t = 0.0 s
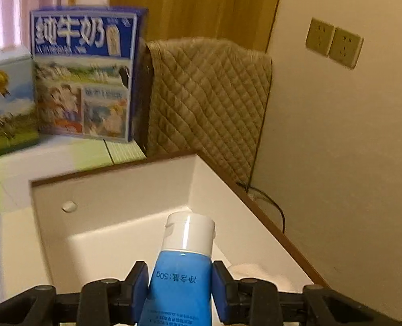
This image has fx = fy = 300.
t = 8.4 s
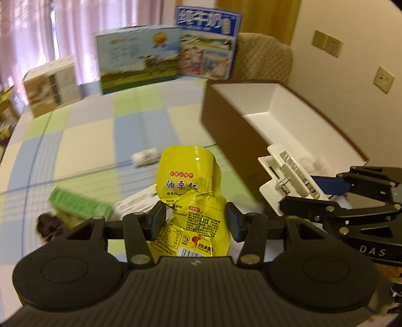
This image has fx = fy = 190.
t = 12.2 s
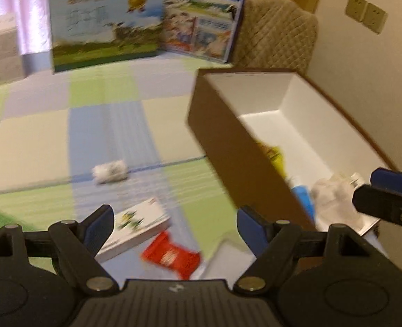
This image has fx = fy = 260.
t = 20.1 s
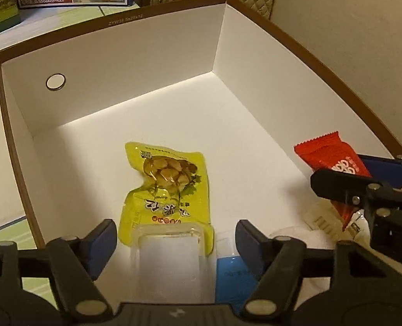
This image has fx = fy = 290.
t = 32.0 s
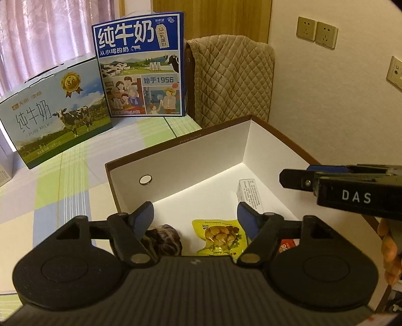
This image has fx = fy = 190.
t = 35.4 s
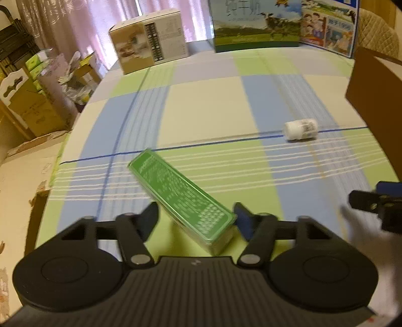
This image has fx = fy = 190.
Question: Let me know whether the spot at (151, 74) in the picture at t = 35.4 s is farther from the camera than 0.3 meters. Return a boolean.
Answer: true

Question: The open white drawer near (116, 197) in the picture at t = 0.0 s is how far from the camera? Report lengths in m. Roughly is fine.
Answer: 0.41 meters

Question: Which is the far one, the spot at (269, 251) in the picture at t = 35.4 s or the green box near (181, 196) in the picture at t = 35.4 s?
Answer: the green box near (181, 196) in the picture at t = 35.4 s

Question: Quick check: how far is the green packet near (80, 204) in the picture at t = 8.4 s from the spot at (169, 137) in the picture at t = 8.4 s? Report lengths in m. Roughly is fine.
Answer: 0.26 meters

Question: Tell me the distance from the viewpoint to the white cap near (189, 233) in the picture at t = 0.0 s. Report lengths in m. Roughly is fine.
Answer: 0.15 meters

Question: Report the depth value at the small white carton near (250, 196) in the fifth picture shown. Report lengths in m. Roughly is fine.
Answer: 0.28 meters

